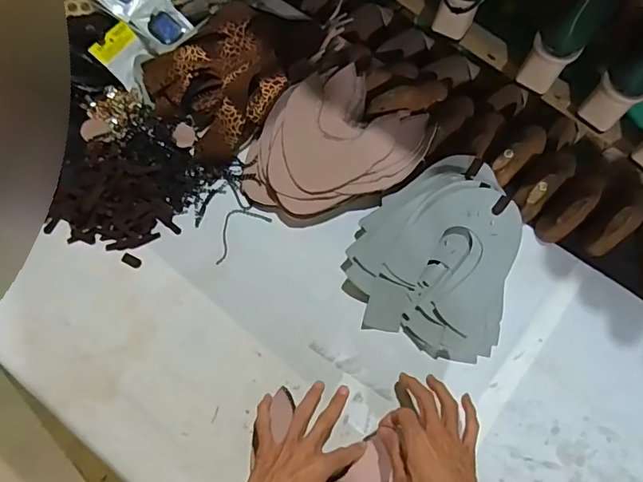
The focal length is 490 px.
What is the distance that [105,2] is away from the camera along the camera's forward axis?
0.76 meters

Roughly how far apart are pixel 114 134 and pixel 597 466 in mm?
778

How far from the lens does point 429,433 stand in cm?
51.2

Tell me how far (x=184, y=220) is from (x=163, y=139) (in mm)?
122

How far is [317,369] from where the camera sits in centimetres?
62.3

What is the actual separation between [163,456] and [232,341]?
6.05 inches

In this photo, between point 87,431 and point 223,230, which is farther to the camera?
point 223,230

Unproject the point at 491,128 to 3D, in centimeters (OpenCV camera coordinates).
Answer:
(24.8, -16.3, 71.4)

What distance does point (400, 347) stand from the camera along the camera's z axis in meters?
0.63

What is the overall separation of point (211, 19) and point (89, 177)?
29.5cm

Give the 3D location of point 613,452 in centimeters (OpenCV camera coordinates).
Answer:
(35.2, 25.5, 59.2)

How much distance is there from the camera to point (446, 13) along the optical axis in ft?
2.08

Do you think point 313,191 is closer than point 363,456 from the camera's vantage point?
No

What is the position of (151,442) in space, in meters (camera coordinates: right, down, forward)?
(-0.204, 0.242, 0.589)

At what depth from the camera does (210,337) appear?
0.64 metres

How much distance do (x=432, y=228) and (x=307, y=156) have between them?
20.4 centimetres

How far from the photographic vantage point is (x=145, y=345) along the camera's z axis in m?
0.63

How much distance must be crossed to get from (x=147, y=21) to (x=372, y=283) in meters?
0.54

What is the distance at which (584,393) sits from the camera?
616 mm

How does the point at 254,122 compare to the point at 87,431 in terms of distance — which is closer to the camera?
the point at 87,431

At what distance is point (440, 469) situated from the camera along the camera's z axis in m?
0.48
